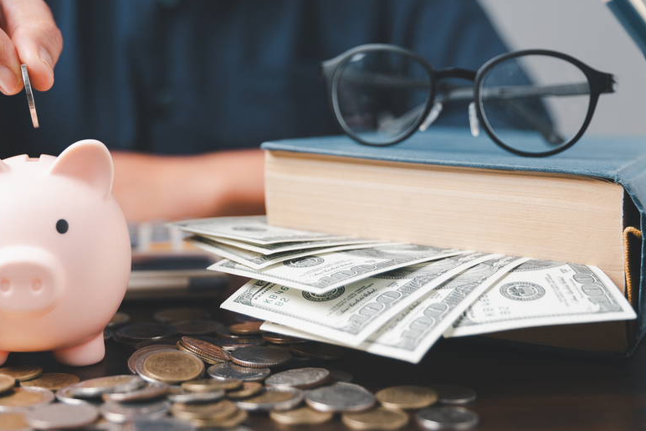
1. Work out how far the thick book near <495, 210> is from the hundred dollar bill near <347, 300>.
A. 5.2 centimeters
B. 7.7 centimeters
B
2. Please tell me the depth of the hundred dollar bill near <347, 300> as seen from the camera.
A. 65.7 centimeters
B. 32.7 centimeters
B
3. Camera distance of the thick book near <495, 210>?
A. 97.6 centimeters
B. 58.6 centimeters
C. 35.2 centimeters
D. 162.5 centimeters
C
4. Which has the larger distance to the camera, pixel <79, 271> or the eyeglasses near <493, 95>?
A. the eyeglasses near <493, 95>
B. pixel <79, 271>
A
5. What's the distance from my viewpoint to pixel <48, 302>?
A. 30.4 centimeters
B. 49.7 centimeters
A
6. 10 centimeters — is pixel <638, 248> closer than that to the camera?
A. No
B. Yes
A
